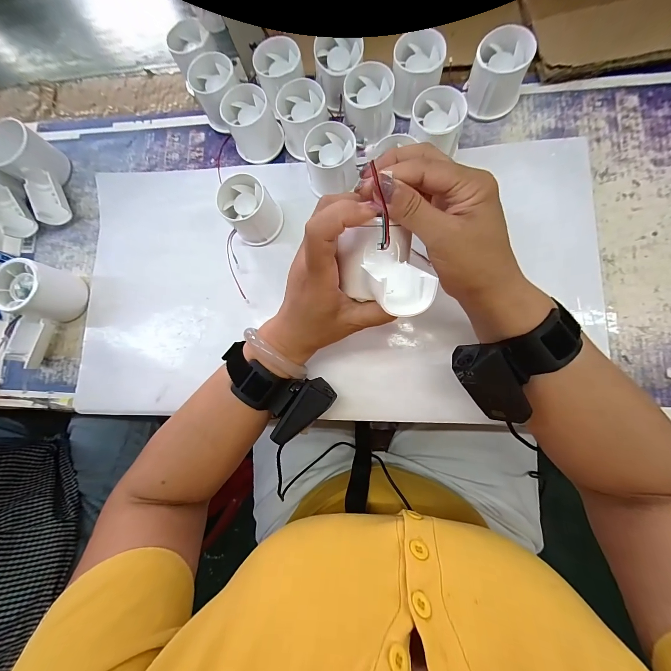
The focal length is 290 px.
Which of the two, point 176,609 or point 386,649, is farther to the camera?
point 176,609

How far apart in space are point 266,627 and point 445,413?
0.217 m

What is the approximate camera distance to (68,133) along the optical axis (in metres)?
0.384

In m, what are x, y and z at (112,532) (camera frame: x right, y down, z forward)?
(-0.174, 0.153, 0.226)

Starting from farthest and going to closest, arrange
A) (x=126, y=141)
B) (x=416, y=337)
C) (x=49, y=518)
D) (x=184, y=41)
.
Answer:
(x=49, y=518)
(x=126, y=141)
(x=184, y=41)
(x=416, y=337)

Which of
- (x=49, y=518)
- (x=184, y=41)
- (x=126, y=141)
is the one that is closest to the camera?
(x=184, y=41)

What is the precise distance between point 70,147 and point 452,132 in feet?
1.582

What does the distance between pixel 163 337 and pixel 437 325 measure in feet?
1.001

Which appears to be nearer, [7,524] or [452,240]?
[452,240]

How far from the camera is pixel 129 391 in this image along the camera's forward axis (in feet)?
1.067

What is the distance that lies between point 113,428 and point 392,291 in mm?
580

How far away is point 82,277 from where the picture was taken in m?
0.355

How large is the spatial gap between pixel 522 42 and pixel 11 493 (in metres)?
0.839

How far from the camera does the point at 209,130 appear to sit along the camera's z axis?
1.188ft

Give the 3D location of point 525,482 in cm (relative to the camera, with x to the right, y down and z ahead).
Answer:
(26.0, 20.2, 39.8)

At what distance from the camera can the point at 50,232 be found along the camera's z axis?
0.370m

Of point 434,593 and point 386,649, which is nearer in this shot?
point 386,649

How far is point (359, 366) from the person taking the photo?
1.007 feet

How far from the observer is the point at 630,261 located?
28.4 centimetres

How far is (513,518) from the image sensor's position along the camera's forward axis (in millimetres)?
372

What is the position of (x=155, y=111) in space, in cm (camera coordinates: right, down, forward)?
(-23.4, -29.2, 37.9)

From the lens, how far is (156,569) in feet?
0.670

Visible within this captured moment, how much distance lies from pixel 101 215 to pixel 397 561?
482 millimetres
